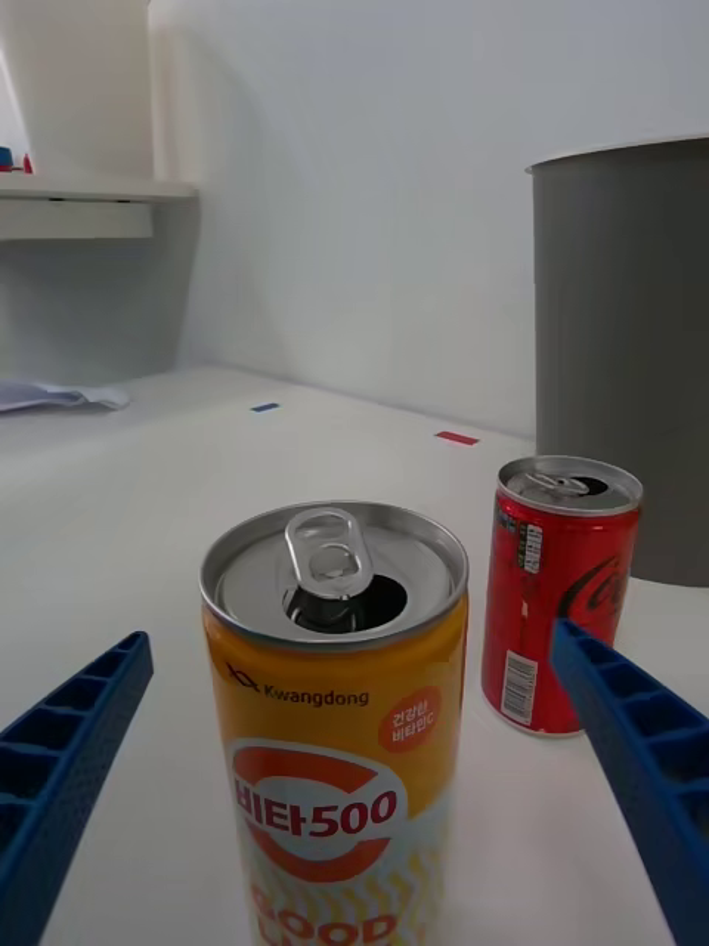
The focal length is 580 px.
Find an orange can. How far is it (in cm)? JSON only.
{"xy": [333, 739], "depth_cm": 9.9}
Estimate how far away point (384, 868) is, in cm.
11.3
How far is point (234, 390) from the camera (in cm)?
79.2
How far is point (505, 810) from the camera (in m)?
0.208
